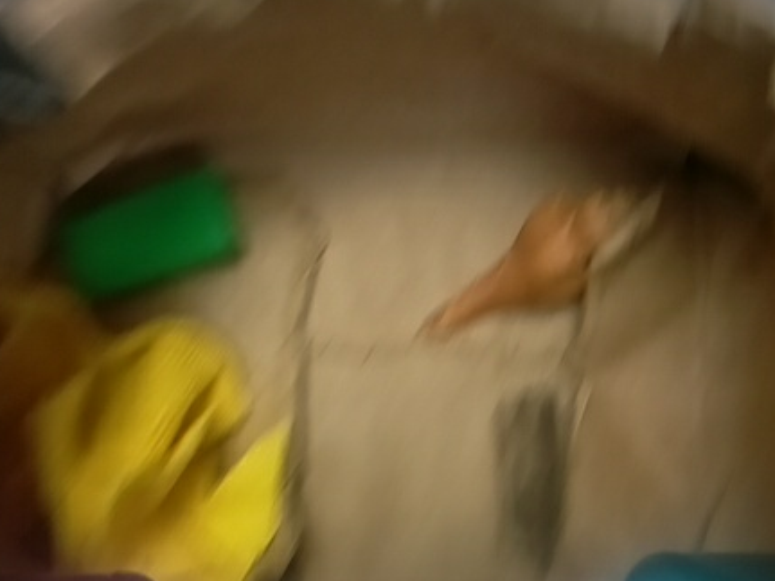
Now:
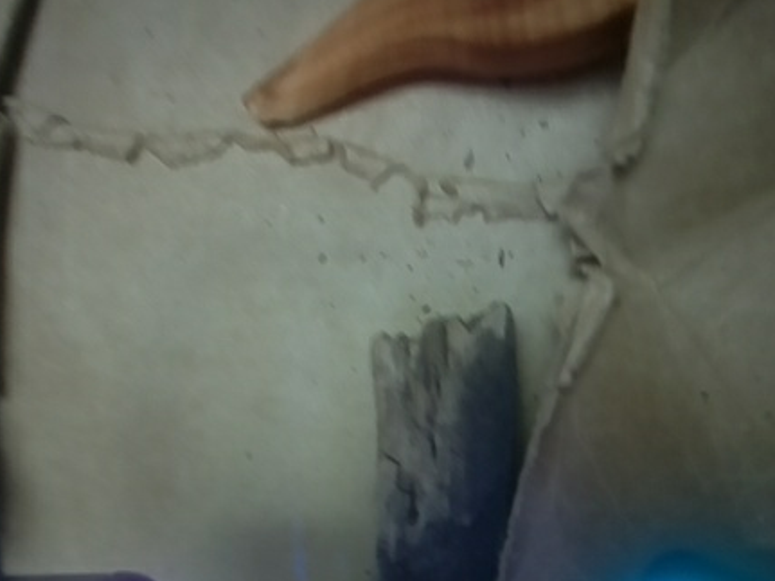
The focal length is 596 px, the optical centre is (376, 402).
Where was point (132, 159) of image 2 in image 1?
[369, 352]
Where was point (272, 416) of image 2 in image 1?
[446, 461]
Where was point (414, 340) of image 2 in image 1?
[508, 417]
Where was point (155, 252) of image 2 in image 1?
[384, 393]
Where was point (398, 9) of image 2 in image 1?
[494, 290]
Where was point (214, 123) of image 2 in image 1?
[407, 334]
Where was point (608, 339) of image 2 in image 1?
[590, 405]
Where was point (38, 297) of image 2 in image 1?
[325, 421]
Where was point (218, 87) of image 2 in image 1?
[407, 318]
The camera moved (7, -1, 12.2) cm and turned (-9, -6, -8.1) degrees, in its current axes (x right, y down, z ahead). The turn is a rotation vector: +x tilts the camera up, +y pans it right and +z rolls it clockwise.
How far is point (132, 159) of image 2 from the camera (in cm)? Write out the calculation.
In image 1: (369, 352)
Lens distortion: small
Corrected for the turn = (369, 352) rotated by (9, 6, 8.1) degrees = (446, 259)
Disparity in x = 446 - 132 = 314 px
Pixels from centre = 446 - 376 = 70 px
Depth = (focal length × move right - pixels from centre × move ahead) / disparity = (596 × 7 - 70 × 12.2) / 314 = (4172 - 854) / 314 = 3318 / 314 = 10.6 cm
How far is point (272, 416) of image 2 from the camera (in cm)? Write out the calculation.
In image 1: (446, 461)
Lens distortion: small
Corrected for the turn = (446, 461) rotated by (9, 6, 8.1) degrees = (507, 381)
Disparity in x = 507 - 272 = 235 px
Pixels from centre = 507 - 376 = 131 px
Depth = (focal length × move right - pixels from centre × move ahead) / disparity = (596 × 7 - 131 × 12.2) / 235 = (4172 - 1598.2) / 235 = 2573.8 / 235 = 11.0 cm
